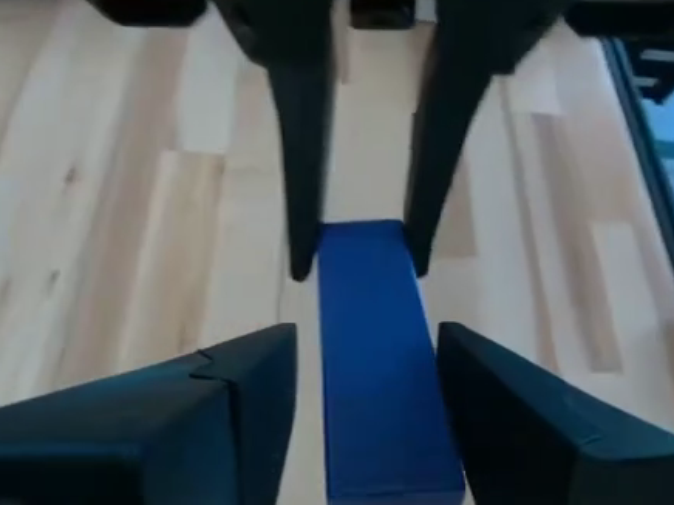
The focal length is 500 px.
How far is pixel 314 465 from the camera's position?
0.884 ft

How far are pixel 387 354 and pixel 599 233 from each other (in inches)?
12.36

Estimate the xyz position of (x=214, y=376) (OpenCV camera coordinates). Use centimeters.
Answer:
(-1.7, 1.7, 6.9)

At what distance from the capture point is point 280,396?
86 mm

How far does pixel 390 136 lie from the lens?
1.257ft

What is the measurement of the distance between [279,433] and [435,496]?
0.029m

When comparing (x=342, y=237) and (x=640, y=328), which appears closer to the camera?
(x=342, y=237)

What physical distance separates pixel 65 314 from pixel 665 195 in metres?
0.429

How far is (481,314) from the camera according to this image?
1.061ft

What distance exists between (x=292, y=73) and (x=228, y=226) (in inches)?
8.51

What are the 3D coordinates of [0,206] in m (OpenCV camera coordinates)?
(-0.219, -0.030, 0.317)

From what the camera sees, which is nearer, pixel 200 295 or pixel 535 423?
pixel 535 423

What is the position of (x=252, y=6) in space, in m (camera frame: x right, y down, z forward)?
(-0.020, -0.058, 0.118)

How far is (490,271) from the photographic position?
1.113 feet

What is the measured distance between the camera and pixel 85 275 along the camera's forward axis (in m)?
0.303

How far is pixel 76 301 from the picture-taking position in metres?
0.295

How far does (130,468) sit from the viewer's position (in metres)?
0.035

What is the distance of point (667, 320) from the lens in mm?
338

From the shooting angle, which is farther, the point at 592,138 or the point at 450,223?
the point at 592,138

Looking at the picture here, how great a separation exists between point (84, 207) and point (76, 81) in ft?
0.377

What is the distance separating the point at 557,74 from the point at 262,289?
0.320 m

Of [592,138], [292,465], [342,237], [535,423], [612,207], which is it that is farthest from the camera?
[592,138]

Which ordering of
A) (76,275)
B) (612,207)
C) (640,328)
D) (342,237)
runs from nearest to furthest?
(342,237) → (76,275) → (640,328) → (612,207)
